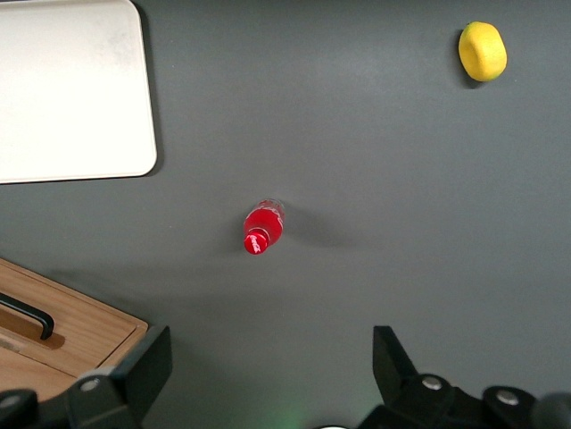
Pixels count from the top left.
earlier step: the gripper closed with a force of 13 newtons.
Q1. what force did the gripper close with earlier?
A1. it closed with a force of 13 newtons.

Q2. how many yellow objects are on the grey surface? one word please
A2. one

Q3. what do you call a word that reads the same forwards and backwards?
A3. it's called a palindrome.

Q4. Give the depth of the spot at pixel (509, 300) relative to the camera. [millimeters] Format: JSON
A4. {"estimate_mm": 606}

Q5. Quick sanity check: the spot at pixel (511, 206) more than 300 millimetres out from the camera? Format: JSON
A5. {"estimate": true}

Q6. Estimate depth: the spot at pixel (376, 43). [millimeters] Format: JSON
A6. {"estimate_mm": 527}

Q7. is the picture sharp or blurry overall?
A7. it's fairly sharp, with the objects showing clear edges.

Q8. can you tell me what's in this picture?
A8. a grey surface seen from above with a white tray, a small red bottle, a yellow lemon-like object, part of a wooden piece with a black handle, and dark gripper parts along the bottom edge.

